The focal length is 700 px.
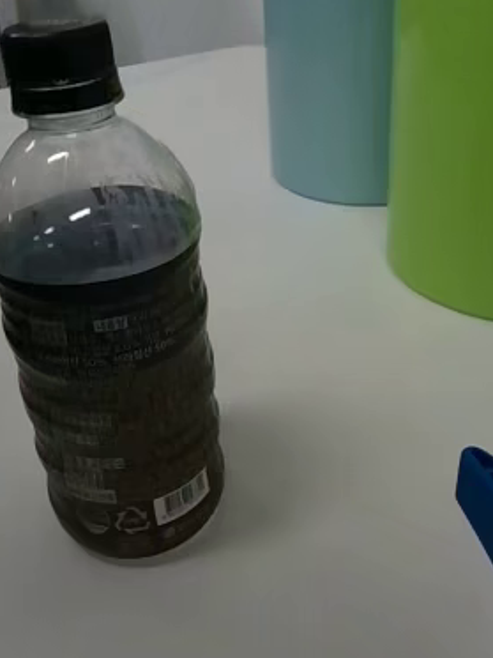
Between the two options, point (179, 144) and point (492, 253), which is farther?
point (179, 144)

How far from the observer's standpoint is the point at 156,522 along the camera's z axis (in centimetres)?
24.9

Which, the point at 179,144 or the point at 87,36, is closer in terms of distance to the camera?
the point at 87,36

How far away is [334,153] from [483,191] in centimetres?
16.1

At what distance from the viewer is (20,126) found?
2.342 feet

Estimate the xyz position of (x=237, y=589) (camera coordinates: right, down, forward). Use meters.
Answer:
(-0.003, 0.090, 0.249)

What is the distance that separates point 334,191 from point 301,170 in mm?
31

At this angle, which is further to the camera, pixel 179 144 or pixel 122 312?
pixel 179 144

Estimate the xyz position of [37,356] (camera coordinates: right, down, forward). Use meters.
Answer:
(-0.063, 0.008, 0.207)

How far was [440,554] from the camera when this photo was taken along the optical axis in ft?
0.848

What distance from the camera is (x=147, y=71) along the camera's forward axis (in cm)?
88.2

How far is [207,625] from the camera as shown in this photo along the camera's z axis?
0.237 meters

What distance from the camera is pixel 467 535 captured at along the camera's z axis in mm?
266

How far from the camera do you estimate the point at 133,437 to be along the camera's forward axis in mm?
224

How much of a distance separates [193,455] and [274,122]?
1.135 ft

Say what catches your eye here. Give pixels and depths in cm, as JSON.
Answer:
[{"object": "light blue bin", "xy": [327, 22], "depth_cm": 44.0}, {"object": "PET bottle", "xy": [112, 361], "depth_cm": 20.6}]

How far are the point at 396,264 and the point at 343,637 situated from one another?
23.8 cm

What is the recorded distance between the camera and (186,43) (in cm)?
118.3
